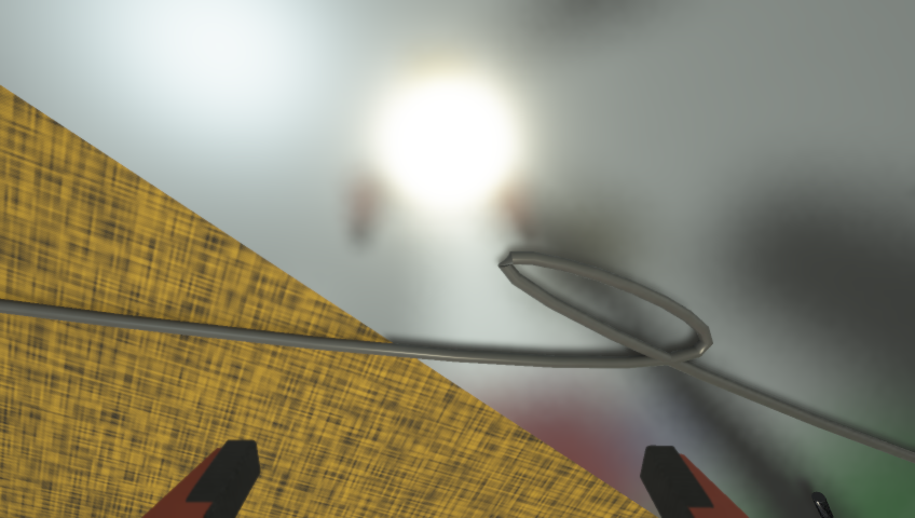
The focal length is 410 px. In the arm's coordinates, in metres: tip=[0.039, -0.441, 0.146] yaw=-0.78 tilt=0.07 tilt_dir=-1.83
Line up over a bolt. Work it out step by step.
Bolt: pixel (821, 505)
Going straight down, the gripper lands at: (445, 301)
Offset right in the picture ≈ 0.204 m
Offset up in the picture ≈ -0.117 m
Picture right, in the arm's axes = (cos(yaw), sin(yaw)) = (cos(-0.78), sin(-0.78)) = (0.711, -0.703)
Picture up, in the arm's axes = (-sin(yaw), cos(yaw)) = (0.703, 0.711)
Move = offset right × picture right + offset up × picture up = 0.204 × (0.711, -0.703) + (-0.117) × (0.703, 0.711) = (0.063, -0.227) m
Target = tip + move = (0.039, -0.441) + (0.063, -0.227) = (0.102, -0.668) m
Length of the move = √(0.063² + (-0.227)²) = 0.236 m
Lined up before moving (within 0.02 m)? 0.236 ≥ 0.02, so no
